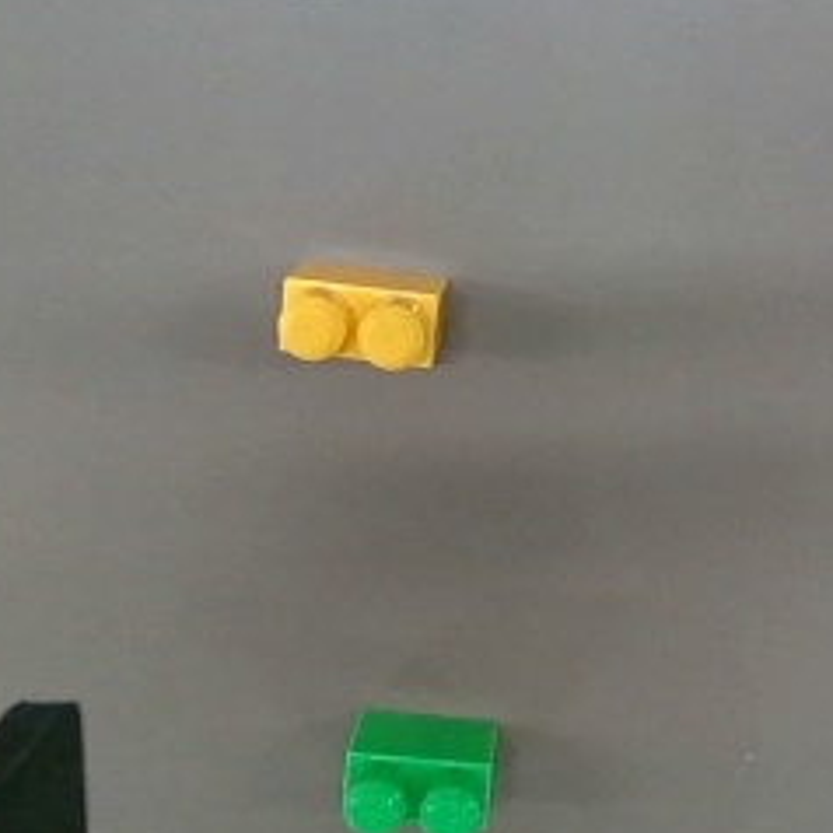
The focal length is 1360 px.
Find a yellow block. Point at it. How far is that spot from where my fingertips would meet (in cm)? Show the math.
Where the fingertips would meet: at (492, 738), depth: about 16.4 cm
Yellow block: at (344, 313), depth: about 53.7 cm
Ahead = object depth - fingertip depth = 53.7 - 16.4 = 37.3 cm
Right of the fingertips: about -8.2 cm
Down from the fingertips: about -2.8 cm
Distance = sqrt(ahead^2 + right^2 + down^2) = sqrt(37.3^2 + (-8.2)^2 + (-2.8)^2) = 38.3 cm
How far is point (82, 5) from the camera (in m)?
0.560
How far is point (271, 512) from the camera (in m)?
0.595
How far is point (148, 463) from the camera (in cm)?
59.1
